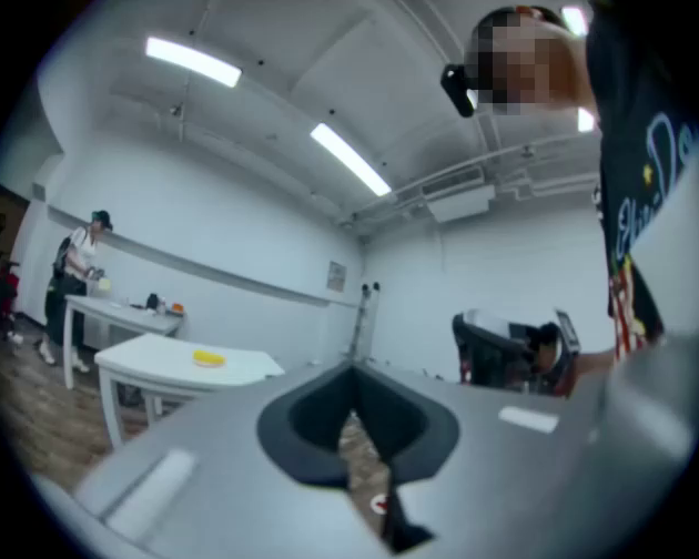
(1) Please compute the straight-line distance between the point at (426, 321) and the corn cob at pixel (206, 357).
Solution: 2.75 metres
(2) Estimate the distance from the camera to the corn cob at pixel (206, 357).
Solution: 0.65 metres
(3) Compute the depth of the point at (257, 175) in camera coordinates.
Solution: 2.32 metres
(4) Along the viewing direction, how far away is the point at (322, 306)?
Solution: 3.12 metres
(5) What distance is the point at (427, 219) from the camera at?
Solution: 3.02 metres
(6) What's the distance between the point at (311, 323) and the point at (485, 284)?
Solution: 2.91 metres
